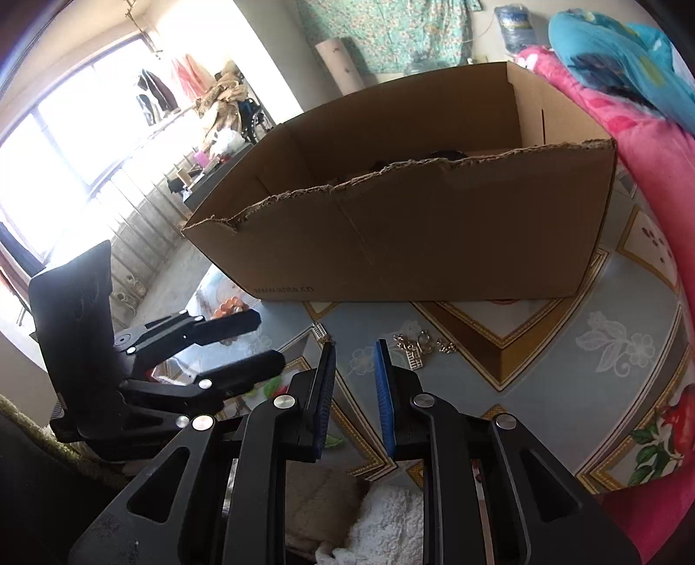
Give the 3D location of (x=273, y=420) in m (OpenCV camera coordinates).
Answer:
(-0.023, 0.039, 0.066)

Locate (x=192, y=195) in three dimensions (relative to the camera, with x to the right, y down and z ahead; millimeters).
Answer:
(-936, -515, 1259)

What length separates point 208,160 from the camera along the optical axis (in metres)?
1.430

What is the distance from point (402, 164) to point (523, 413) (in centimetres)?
14.3

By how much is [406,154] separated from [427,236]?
0.728ft

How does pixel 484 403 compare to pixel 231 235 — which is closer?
pixel 484 403

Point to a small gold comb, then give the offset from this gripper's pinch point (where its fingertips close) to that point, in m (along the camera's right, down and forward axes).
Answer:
[320, 333], offset (-0.029, 0.002, 0.082)

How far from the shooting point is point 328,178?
35.9 cm

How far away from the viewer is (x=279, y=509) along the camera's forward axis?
4.2 centimetres

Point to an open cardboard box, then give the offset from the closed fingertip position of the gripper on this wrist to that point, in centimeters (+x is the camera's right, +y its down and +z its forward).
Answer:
[435,230], offset (3.8, -6.3, -0.5)

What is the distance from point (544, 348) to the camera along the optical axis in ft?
0.424

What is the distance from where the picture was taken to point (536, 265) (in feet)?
0.401

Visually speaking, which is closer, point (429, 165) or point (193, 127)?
point (429, 165)

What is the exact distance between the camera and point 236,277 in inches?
9.19

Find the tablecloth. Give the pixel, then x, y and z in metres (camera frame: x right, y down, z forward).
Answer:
[565, 348], at (0.127, 0.038, 0.121)

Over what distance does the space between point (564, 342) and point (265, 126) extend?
2.422 metres

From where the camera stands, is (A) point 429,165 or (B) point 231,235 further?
(B) point 231,235

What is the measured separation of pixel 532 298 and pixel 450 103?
222mm

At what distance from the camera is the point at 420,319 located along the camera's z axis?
18.1 cm

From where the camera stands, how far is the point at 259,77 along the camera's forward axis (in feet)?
4.363
